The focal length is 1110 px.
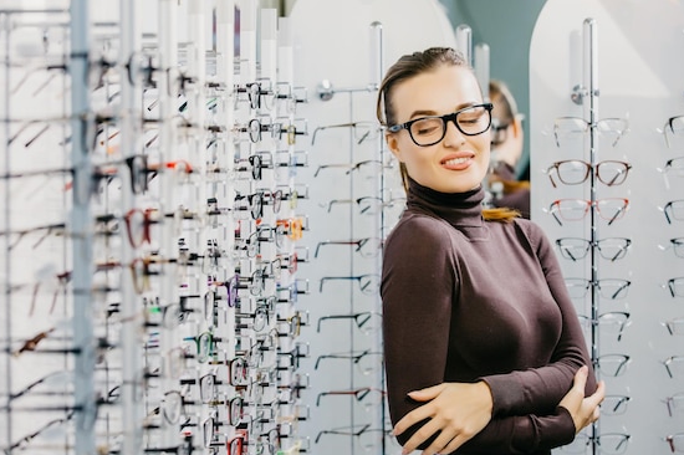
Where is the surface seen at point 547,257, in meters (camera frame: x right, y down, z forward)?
(0.42, 0.06, 2.26)

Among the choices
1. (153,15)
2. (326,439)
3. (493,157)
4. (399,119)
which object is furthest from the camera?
(493,157)

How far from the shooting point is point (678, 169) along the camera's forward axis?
14.1 ft

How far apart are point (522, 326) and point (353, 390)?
2.36 m

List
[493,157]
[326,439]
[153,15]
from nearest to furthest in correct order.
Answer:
[153,15] → [326,439] → [493,157]

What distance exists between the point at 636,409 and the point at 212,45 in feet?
7.08

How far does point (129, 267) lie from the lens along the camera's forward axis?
1.98 metres

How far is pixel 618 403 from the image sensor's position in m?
4.29

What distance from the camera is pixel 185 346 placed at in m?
2.47

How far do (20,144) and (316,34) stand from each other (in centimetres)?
220

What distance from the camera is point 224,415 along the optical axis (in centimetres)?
297

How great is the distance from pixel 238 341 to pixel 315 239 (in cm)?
109

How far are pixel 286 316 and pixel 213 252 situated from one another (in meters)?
0.89

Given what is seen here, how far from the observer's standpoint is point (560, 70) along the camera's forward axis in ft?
14.4

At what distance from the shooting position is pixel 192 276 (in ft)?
8.11

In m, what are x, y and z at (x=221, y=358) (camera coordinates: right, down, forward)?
(-0.32, 0.35, 2.95)

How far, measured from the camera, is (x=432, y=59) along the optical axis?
7.05 feet

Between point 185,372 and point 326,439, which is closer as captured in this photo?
point 185,372

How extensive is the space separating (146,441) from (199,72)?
0.81 meters

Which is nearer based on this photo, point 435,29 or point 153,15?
point 153,15

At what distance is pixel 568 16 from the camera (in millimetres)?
4425

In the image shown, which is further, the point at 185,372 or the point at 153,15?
the point at 153,15

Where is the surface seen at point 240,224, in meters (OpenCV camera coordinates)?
(-0.30, -0.01, 3.27)
